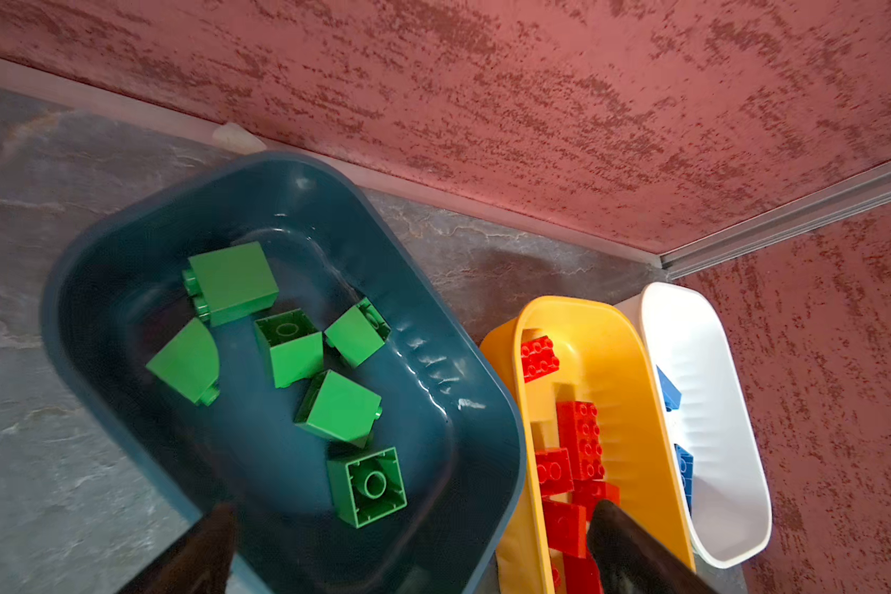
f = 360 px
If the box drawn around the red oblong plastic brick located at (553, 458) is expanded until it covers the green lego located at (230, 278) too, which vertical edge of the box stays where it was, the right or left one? right
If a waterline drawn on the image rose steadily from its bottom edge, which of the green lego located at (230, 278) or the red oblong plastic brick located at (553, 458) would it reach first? the red oblong plastic brick
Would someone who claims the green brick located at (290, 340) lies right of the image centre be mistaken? yes
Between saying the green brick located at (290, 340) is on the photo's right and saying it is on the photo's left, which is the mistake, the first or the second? the first
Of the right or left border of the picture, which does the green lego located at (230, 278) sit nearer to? left
